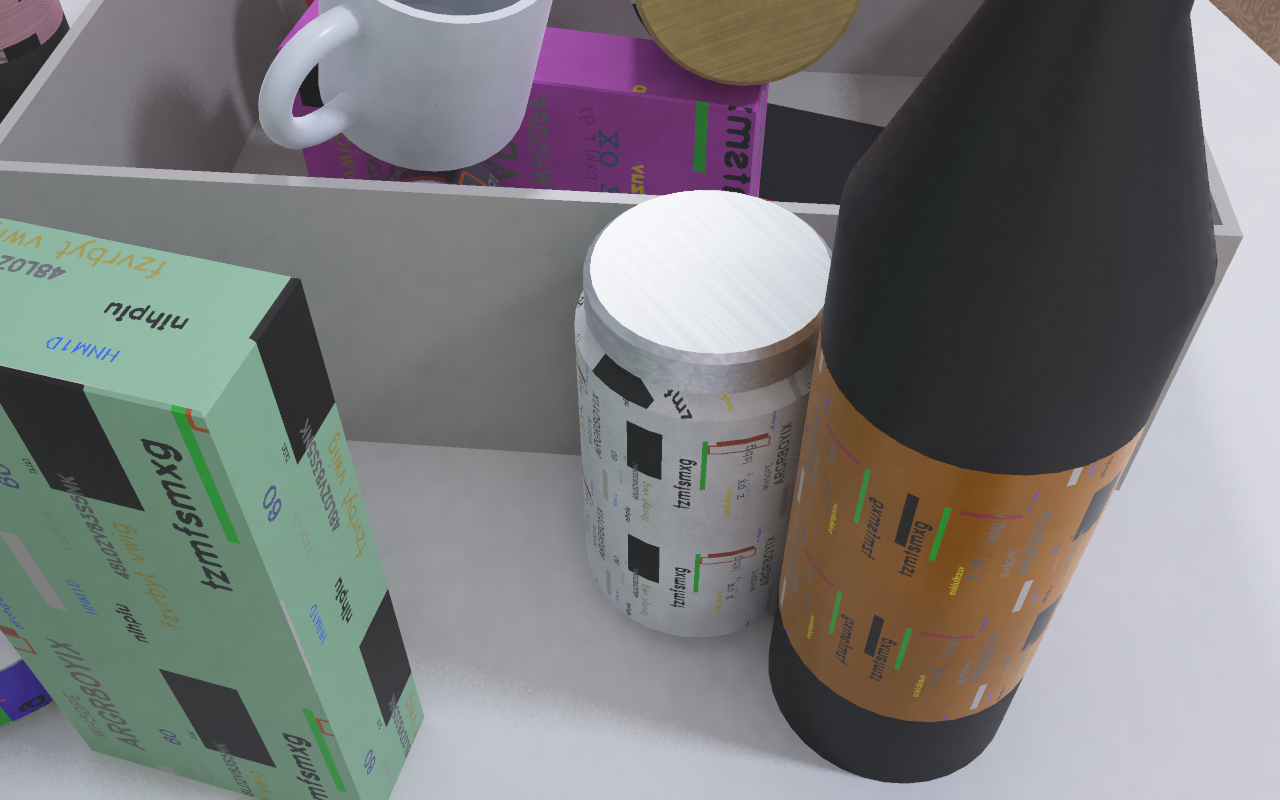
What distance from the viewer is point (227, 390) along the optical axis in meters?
0.220

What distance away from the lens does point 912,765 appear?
0.353 m

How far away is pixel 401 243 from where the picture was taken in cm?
37.5

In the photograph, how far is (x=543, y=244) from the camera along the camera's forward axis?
371 millimetres

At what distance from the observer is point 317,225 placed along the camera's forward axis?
0.373 metres

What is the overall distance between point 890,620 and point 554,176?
0.248 meters

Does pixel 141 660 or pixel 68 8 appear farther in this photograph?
pixel 68 8

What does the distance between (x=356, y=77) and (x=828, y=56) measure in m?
0.291

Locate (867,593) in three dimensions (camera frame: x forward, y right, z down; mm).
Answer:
(298, 56, 48)

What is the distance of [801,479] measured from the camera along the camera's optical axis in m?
0.309

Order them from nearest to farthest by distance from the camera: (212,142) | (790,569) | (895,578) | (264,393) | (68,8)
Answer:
(264,393)
(895,578)
(790,569)
(212,142)
(68,8)

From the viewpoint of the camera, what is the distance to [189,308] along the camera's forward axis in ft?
0.758

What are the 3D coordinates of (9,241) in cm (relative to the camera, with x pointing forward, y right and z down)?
(24.4, -12.8, -3.2)

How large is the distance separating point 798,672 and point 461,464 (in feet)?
0.511

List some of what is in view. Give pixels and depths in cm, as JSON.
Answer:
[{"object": "mug", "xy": [410, 78], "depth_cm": 37.8}]

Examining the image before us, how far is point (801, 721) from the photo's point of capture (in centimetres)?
36.5

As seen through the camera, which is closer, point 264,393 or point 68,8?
point 264,393
